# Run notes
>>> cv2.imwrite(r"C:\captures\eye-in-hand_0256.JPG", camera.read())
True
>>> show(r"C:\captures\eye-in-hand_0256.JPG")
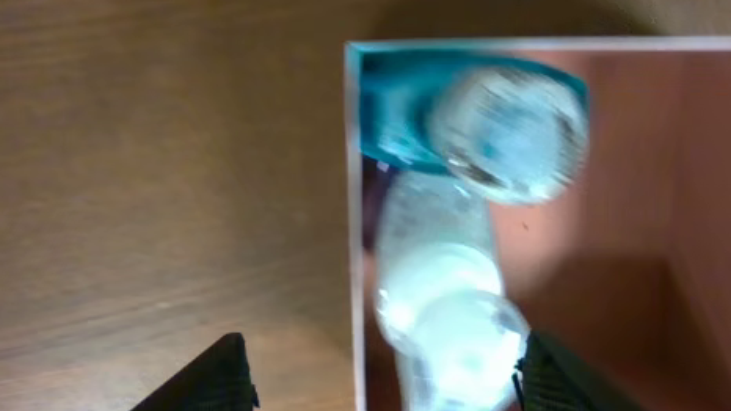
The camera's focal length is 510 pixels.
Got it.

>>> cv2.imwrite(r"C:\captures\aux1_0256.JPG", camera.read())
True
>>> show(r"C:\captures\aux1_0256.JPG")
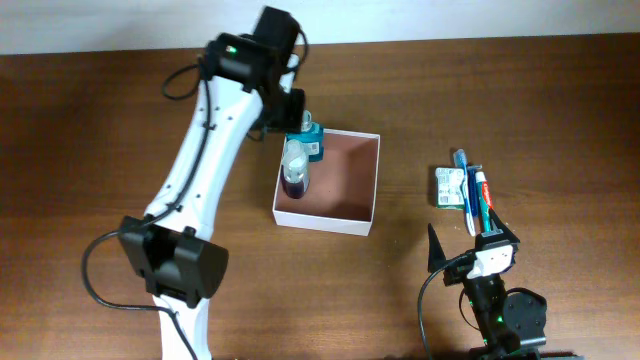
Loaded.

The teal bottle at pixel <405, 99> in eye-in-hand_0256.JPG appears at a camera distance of fifteen centimetres.
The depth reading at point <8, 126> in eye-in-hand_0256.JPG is twenty-nine centimetres.
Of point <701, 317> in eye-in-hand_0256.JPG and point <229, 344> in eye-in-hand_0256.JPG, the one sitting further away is point <701, 317> in eye-in-hand_0256.JPG.
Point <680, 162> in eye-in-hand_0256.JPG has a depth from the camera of twenty-nine centimetres.
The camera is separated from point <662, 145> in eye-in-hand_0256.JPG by twenty-nine centimetres.
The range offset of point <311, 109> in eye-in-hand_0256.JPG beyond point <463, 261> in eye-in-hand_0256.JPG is twelve centimetres.
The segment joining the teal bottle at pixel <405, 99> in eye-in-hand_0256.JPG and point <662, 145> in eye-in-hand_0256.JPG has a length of twenty-one centimetres.
